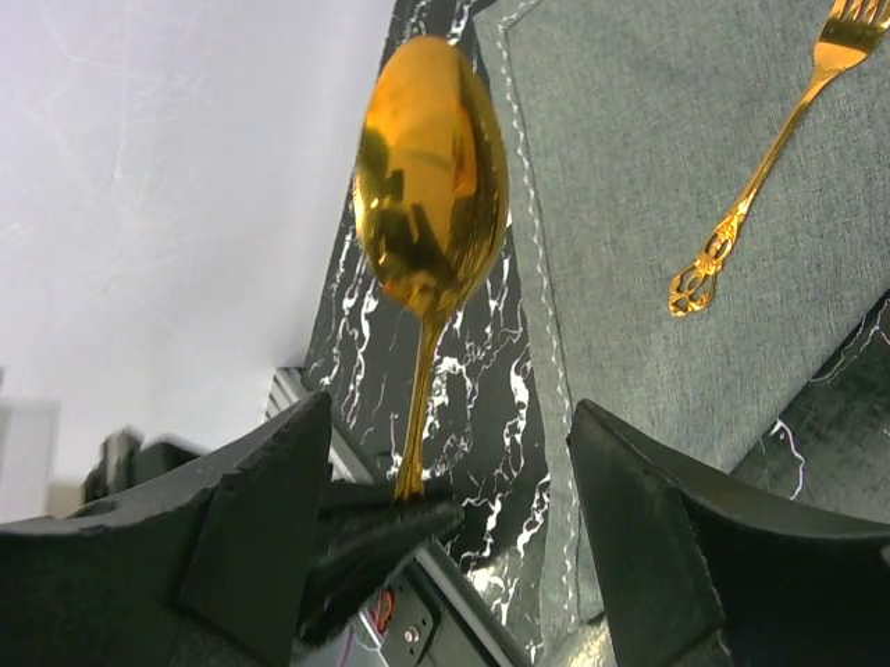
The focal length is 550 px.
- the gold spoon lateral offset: left 0.3 cm
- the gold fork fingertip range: 27.2 cm
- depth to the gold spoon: 13.5 cm
